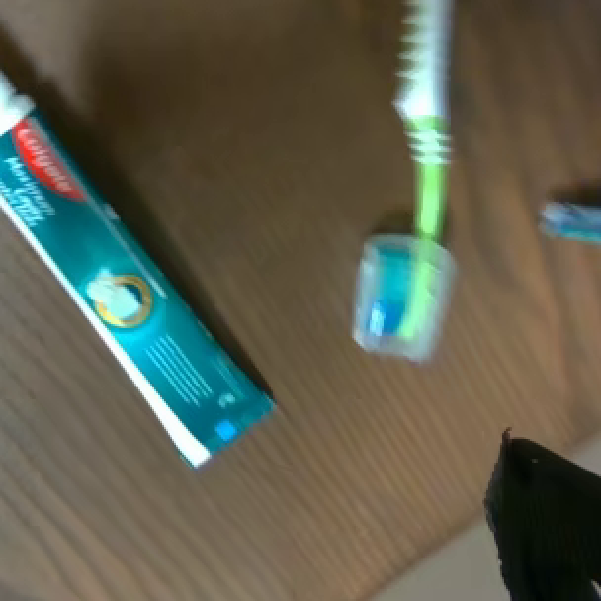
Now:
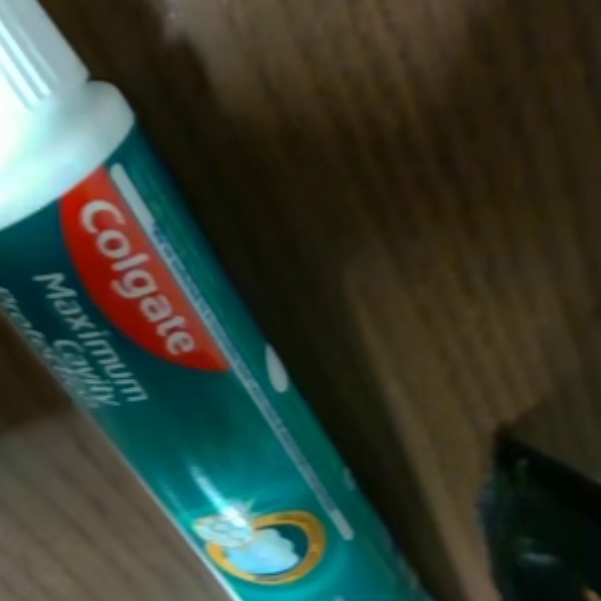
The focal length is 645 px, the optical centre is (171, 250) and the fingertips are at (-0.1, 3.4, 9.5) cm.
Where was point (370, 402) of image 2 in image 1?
[165, 241]
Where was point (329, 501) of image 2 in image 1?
[148, 274]
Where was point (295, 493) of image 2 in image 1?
[129, 265]
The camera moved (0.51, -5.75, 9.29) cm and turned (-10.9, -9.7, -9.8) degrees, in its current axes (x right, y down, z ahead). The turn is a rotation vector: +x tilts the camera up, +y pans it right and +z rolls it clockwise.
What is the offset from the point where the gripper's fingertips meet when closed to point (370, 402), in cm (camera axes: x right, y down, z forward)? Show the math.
Same point in image 1: (165, 241)
Lens distortion: small
Corrected for the turn = (165, 241) rotated by (10.9, 9.7, 9.8) degrees = (288, 124)
Shift in y = 124 - 402 = -278 px
Pixels from centre = 124 - 250 = -126 px
Depth = (focal length * move down - pixels from centre * move ahead) / shift = (645 * (-5.75) - (-126) * 9.29) / (-278) = (-3708.75 - (-1170.54)) / (-278) = -2538.21 / (-278) = 9.1 cm
Right of the camera = (x - centre x) * depth / focal length = (370 - 171) * 9.1 / 645 = 2.8 cm
Down from the camera = (y - centre y) * depth / focal length = (402 - 250) * 9.1 / 645 = 2.1 cm
Offset = (right, down, depth) - fingertips = (2.8, 2.1, 9.1) - (-0.1, 3.4, 9.5) = (2.9, -1.3, -0.4) cm
Would the fingertips close on that exact spot? maybe
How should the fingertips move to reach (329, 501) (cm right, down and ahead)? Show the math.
Same point in image 1: (148, 274)
Lens distortion: small
Corrected for the turn = (148, 274) rotated by (10.9, 9.7, 9.8) degrees = (265, 156)
Shift in y = 156 - 501 = -345 px
Pixels from centre = 156 - 250 = -94 px
Depth = (focal length * move down - pixels from centre * move ahead) / shift = (645 * (-5.75) - (-94) * 9.29) / (-345) = (-3708.75 - (-873.26)) / (-345) = -2835.49 / (-345) = 8.2 cm
Right of the camera = (x - centre x) * depth / focal length = (329 - 171) * 8.2 / 645 = 2.0 cm
Down from the camera = (y - centre y) * depth / focal length = (501 - 250) * 8.2 / 645 = 3.2 cm
Offset = (right, down, depth) - fingertips = (2.0, 3.2, 8.2) - (-0.1, 3.4, 9.5) = (2.1, -0.2, -1.3) cm
Would the fingertips close on that exact spot? maybe
